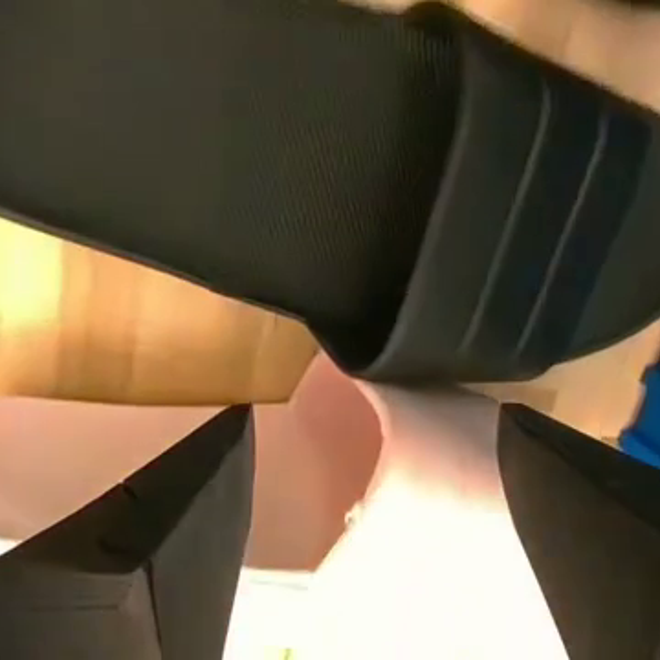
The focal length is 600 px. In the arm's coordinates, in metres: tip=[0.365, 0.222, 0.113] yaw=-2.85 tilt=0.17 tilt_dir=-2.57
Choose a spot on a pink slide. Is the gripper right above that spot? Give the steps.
Pink slide: at (382, 479)
Spot straight below the gripper: (324, 303)
Error right in the image ~ 0.005 m
Error up in the image ~ -0.028 m
Image right, in the arm's axes = (cos(yaw), sin(yaw)) = (cos(-2.85), sin(-2.85)) = (-0.958, -0.287)
Image up, in the arm's axes = (-sin(yaw), cos(yaw)) = (0.287, -0.958)
Move = error right * image right + error up * image up = 0.005 * (-0.958, -0.287) + (-0.028) * (0.287, -0.958) = (-0.013, 0.025) m
Target = tip + move = (0.365, 0.222) + (-0.013, 0.025) = (0.352, 0.247) m
Distance to move = sqrt((-0.013)**2 + 0.025**2) = 0.028 m
Lined up (within 0.02 m)? 0.028 >= 0.02, so no
